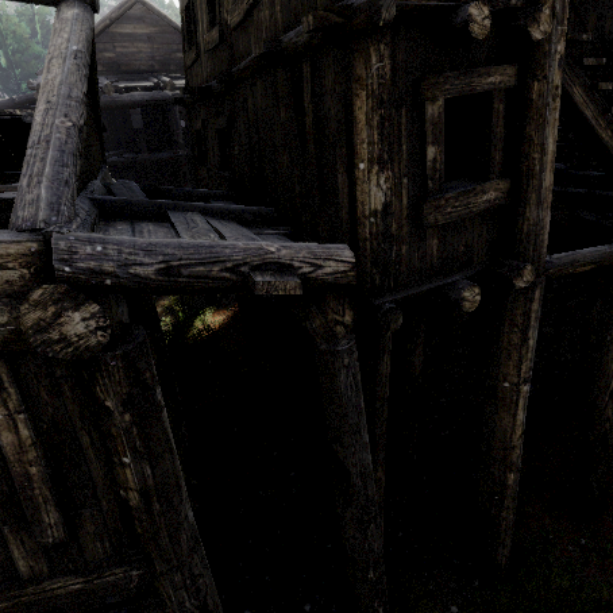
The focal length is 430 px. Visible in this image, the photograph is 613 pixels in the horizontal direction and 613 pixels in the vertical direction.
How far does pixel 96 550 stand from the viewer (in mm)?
3951

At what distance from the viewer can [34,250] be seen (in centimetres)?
305

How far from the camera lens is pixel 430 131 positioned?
443 centimetres

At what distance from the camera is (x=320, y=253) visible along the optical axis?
3.87 m

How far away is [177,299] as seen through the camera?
46.0ft

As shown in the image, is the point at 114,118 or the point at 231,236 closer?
the point at 231,236

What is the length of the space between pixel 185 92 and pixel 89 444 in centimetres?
775

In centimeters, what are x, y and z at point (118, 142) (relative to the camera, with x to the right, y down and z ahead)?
(-822, -722, 1887)

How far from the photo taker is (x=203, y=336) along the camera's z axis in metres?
12.4

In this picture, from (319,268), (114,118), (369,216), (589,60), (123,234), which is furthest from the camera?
(114,118)

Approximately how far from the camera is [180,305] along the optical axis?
13.4m

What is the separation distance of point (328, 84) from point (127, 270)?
298 centimetres

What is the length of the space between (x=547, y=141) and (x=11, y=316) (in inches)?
219

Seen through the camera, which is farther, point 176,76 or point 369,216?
point 176,76

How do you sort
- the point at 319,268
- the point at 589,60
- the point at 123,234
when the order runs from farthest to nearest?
1. the point at 589,60
2. the point at 123,234
3. the point at 319,268

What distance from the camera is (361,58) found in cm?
399

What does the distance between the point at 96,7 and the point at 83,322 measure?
558cm

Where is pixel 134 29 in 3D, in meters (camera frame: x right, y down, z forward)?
(-7.31, -11.85, 18.16)

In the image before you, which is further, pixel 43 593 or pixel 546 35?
pixel 546 35

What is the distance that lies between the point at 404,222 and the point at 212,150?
7.05 metres

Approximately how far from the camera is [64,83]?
4700 millimetres

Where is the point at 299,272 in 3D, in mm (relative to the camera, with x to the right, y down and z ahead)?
(-59, -309, 3775)

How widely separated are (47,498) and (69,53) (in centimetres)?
491
